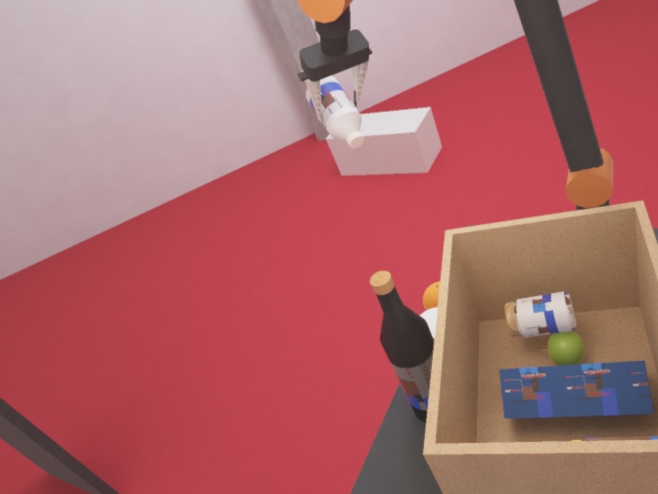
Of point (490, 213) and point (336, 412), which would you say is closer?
point (336, 412)

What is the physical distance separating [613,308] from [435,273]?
142.7 cm

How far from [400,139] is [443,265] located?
2.15 metres

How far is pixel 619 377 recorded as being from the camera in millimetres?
744

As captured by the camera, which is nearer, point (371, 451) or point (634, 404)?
point (634, 404)

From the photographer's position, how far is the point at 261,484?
189.0cm

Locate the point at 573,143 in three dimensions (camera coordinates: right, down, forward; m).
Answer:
(0.395, -0.167, 0.866)

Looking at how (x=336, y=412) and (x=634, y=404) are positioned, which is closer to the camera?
(x=634, y=404)

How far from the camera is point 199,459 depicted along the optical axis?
2.08 meters

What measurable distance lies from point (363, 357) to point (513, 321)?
132.9 cm

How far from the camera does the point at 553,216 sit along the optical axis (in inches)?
32.93

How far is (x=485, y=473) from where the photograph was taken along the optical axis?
0.62 metres

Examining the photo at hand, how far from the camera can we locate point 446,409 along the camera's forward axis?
2.276ft

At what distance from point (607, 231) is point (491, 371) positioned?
0.30 metres

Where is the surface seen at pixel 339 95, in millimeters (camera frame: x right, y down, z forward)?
(20, -279, 1017)

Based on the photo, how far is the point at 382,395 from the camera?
6.483 ft

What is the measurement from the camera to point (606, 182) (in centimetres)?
87.7
